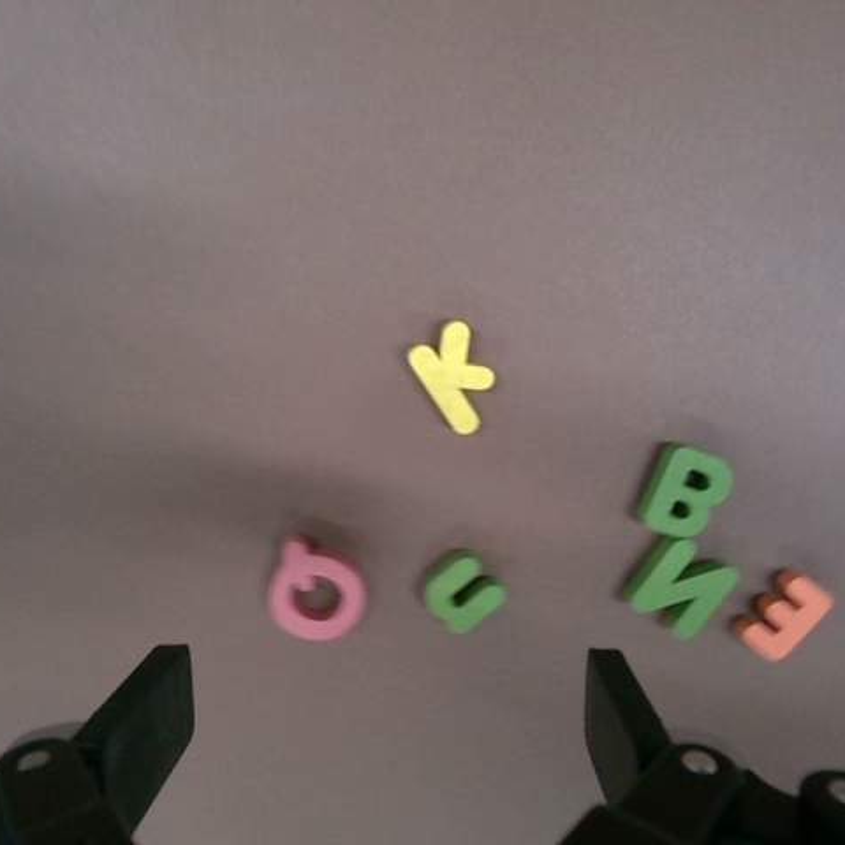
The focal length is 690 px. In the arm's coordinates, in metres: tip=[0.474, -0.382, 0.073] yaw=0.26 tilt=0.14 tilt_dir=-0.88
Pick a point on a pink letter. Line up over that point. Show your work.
Pink letter: pixel (307, 564)
Spot straight below the gripper: (389, 555)
Gap right in the picture ≈ -0.028 m
Gap up in the picture ≈ 0.001 m
Picture right, in the arm's axes = (cos(yaw), sin(yaw)) = (cos(0.26), sin(0.26)) = (0.966, 0.257)
Picture up, in the arm's axes = (-sin(yaw), cos(yaw)) = (-0.257, 0.966)
Move = gap right * picture right + gap up * picture up = -0.028 * (0.966, 0.257) + 0.001 * (-0.257, 0.966) = (-0.027, -0.006) m
Target = tip + move = (0.474, -0.382) + (-0.027, -0.006) = (0.447, -0.388) m
Distance to move = sqrt((-0.027)^2 + (-0.006)^2) = 0.028 m
Lined up to begin with (within 0.02 m)? 0.028 >= 0.02, so no
